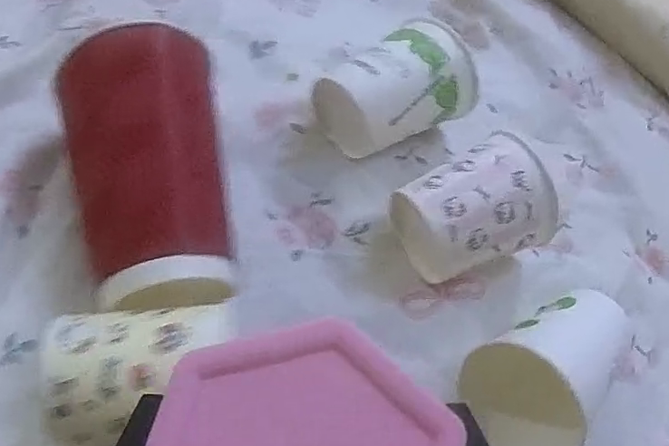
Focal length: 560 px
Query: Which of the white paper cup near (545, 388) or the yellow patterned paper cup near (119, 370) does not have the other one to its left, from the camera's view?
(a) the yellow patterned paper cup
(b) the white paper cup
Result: a
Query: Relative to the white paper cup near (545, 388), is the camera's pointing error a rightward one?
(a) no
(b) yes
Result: a
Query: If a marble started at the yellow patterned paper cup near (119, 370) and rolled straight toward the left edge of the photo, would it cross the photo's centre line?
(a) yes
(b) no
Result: b
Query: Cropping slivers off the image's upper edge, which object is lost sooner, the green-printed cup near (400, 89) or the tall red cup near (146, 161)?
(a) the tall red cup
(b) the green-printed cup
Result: b
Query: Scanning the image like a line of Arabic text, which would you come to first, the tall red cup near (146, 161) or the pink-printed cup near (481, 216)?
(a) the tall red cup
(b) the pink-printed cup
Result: b
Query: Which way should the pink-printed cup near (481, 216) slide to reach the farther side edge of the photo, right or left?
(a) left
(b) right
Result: a
